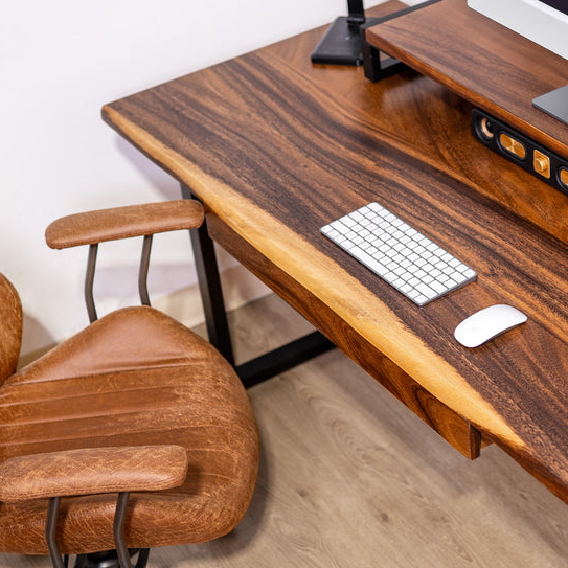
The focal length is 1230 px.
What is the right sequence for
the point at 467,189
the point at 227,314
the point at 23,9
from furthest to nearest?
the point at 227,314 → the point at 23,9 → the point at 467,189

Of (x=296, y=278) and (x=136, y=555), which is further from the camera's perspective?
(x=136, y=555)

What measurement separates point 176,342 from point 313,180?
0.42m

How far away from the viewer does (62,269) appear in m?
3.05

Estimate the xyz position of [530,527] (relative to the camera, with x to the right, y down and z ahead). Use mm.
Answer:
(522, 516, 2586)

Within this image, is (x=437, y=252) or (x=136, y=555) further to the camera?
(x=136, y=555)

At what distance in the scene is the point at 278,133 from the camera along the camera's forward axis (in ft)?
8.33

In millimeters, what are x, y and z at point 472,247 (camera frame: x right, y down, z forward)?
(330, -64, 2138)

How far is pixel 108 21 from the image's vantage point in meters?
2.80

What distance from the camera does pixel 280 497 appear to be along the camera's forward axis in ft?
9.01

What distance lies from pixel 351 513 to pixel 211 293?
0.60m

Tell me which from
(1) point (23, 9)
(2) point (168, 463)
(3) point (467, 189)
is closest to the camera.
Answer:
(2) point (168, 463)

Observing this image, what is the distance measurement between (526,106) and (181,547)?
1.20m

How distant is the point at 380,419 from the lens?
9.49 ft

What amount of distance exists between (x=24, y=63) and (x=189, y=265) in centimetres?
71

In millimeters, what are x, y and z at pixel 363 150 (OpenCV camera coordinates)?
(159, -267, 2442)

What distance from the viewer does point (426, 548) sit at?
8.45 ft

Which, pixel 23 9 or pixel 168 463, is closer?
pixel 168 463

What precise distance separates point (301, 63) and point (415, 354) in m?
1.06

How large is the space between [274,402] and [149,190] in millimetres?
604

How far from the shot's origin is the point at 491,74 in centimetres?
235

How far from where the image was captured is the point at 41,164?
289cm

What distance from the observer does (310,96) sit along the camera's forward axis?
8.68ft
